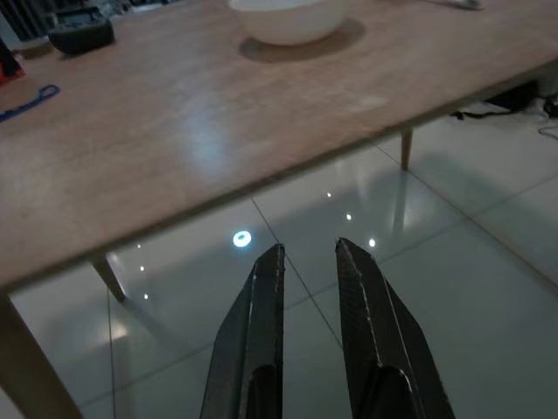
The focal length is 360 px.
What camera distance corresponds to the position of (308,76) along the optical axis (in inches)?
12.25

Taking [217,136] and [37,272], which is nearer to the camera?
[37,272]

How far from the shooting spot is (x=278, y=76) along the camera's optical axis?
321 millimetres

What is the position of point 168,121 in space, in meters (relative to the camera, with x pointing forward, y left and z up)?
(0.299, 0.092, 0.074)

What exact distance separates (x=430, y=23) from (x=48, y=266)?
0.385m

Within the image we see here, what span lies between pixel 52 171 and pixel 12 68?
0.312m

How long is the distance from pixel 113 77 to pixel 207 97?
0.511ft

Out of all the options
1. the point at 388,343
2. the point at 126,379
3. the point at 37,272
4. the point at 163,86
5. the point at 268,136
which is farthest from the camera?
the point at 126,379

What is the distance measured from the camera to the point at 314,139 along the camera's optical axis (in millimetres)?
246

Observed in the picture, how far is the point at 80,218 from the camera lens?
0.230m

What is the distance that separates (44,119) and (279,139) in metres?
0.250

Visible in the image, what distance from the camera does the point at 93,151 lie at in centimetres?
28.4

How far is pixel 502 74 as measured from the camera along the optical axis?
0.871 feet

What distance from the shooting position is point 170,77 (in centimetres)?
36.7

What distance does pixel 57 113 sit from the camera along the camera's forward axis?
0.351 metres

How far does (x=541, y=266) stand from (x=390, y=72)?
3.015 ft

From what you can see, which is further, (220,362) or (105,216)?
(105,216)

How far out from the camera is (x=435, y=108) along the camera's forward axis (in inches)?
9.97

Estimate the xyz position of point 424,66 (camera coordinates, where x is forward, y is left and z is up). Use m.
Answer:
(0.290, -0.120, 0.118)

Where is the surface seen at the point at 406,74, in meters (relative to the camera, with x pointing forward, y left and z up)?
(0.286, -0.103, 0.109)

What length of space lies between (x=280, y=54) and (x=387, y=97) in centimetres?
13.9

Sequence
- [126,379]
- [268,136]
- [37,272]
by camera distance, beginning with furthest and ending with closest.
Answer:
[126,379] > [268,136] > [37,272]

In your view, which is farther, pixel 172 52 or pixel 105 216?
pixel 172 52
